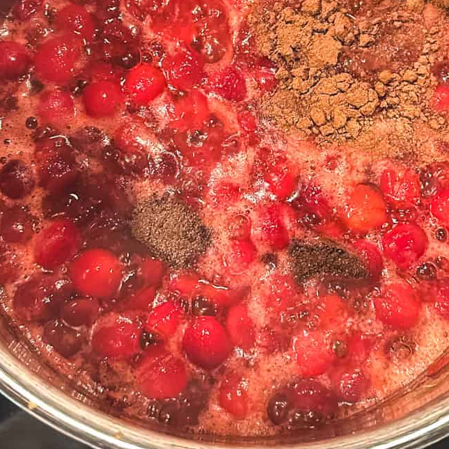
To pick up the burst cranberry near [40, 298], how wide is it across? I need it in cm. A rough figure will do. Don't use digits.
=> two centimetres
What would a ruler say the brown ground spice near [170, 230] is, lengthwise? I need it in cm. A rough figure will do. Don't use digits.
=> three centimetres
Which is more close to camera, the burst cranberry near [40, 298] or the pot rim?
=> the pot rim
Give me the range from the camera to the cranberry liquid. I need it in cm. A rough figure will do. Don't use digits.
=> thirty-three centimetres
